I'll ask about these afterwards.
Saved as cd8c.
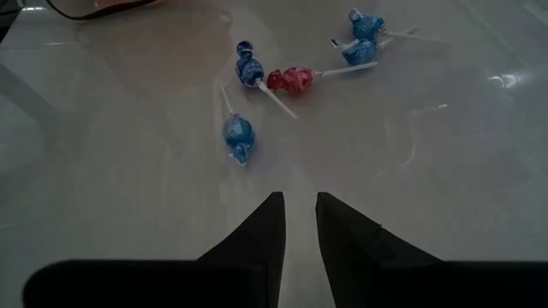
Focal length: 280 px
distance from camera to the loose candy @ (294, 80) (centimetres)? 20.0
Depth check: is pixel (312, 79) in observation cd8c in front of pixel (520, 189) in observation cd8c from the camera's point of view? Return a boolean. False
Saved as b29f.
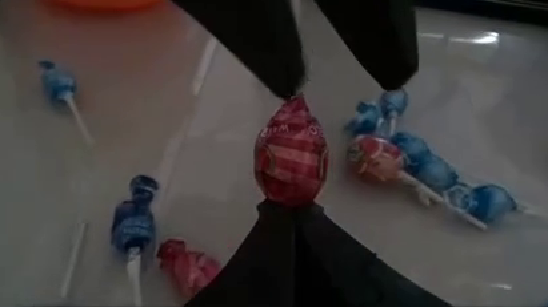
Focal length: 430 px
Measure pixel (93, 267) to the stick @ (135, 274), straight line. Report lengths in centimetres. 2.3
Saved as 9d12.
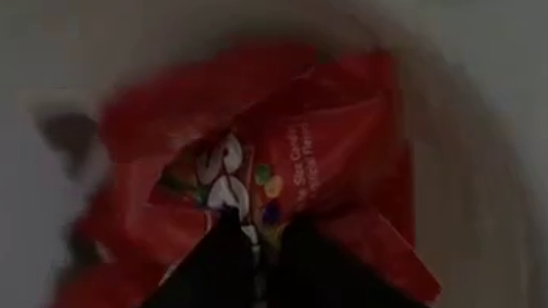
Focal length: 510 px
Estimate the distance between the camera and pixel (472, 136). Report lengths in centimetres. 19.8
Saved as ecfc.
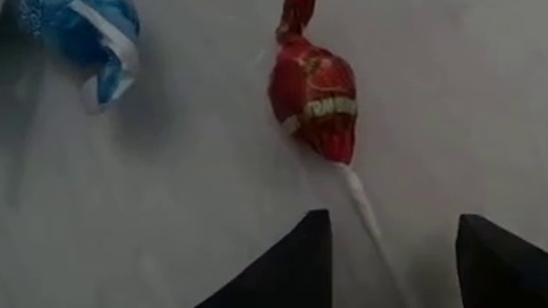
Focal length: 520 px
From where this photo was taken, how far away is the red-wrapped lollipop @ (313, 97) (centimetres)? 10.5
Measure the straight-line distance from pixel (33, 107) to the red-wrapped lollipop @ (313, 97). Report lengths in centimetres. 6.1
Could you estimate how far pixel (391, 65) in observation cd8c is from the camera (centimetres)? 21.6
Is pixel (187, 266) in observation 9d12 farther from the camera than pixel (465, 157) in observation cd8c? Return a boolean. False
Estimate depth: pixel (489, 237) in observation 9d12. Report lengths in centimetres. 20.1
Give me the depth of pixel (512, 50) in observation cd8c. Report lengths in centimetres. 20.9
